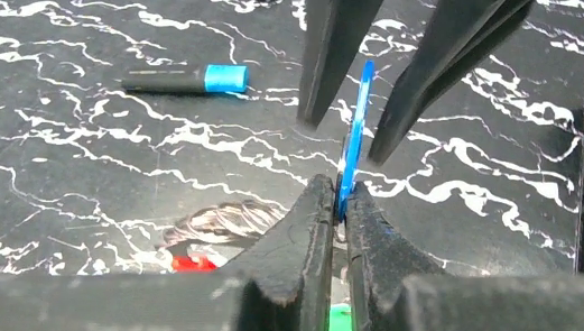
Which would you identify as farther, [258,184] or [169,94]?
[169,94]

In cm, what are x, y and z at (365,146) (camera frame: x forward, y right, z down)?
(39.1, 6.1, -1.6)

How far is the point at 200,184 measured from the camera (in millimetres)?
384

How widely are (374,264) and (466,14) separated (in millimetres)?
78

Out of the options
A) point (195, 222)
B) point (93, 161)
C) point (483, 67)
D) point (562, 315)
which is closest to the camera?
point (562, 315)

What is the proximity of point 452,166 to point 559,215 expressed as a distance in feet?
0.292

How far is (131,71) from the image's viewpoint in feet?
1.397

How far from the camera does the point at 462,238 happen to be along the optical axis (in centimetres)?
35.0

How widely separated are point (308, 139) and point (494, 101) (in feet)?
0.554

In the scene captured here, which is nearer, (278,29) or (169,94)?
(169,94)

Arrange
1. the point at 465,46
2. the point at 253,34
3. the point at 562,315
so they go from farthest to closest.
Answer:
the point at 253,34 → the point at 465,46 → the point at 562,315

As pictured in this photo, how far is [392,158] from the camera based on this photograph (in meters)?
0.385

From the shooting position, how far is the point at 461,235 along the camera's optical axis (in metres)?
0.351

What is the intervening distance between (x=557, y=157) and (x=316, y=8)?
31.4 centimetres

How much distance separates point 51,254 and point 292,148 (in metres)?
0.186

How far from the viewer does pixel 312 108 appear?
0.180 meters

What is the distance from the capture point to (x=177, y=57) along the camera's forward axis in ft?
1.475

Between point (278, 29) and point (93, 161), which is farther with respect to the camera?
point (278, 29)

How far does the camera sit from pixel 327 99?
0.607ft

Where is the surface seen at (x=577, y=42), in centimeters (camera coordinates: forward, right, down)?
(44.0, 28.2, -12.1)

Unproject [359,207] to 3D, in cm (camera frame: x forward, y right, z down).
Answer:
(11.6, 1.6, 1.0)

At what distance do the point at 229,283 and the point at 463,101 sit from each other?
1.349ft

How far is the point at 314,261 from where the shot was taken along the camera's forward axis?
3.31 inches
